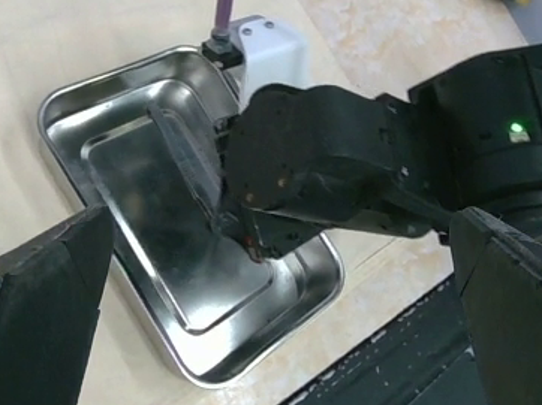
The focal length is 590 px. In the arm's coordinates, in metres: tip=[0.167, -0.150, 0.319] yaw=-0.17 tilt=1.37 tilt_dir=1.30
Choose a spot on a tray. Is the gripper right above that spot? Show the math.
Tray: pixel (84, 108)
Going straight down, the gripper lands at: (79, 361)
Offset right in the image ≈ -0.027 m
Offset up in the image ≈ 0.186 m
Image right, in the arm's axes = (cos(yaw), sin(yaw)) = (cos(-0.17), sin(-0.17)) = (0.986, -0.169)
Image up, in the arm's axes = (-sin(yaw), cos(yaw)) = (0.169, 0.986)
Move = offset right × image right + offset up × image up = -0.027 × (0.986, -0.169) + 0.186 × (0.169, 0.986) = (0.005, 0.188) m
New position = tip + move = (0.167, -0.150) + (0.005, 0.188) = (0.172, 0.038) m
Distance to move = √(0.005² + 0.188²) = 0.188 m
Lined up (within 0.02 m)? 0.188 ≥ 0.02, so no
